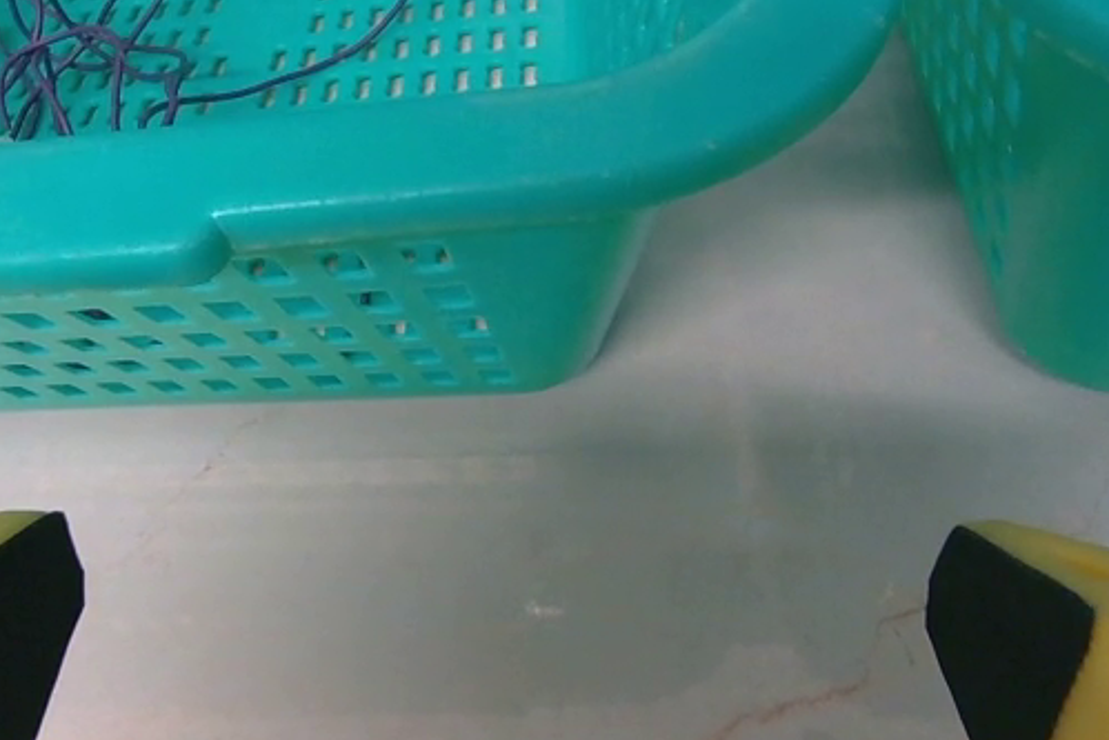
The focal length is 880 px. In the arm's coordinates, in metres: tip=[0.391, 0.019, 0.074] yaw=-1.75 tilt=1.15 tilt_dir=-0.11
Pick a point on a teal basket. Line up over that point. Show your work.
Teal basket: pixel (298, 232)
Where the gripper would land: (554, 688)
Error right in the picture ≈ -0.012 m
Error up in the picture ≈ 0.014 m
Picture right, in the arm's axes = (cos(yaw), sin(yaw)) = (cos(-1.75), sin(-1.75)) = (-0.178, -0.984)
Picture up, in the arm's axes = (-sin(yaw), cos(yaw)) = (0.984, -0.178)
Move = error right × picture right + error up × picture up = -0.012 × (-0.178, -0.984) + 0.014 × (0.984, -0.178) = (0.016, 0.009) m
Target = tip + move = (0.391, 0.019) + (0.016, 0.009) = (0.407, 0.028) m
Length of the move = √(0.016² + 0.009²) = 0.018 m
Lined up to begin with (within 0.02 m)? 0.018 < 0.02, so yes
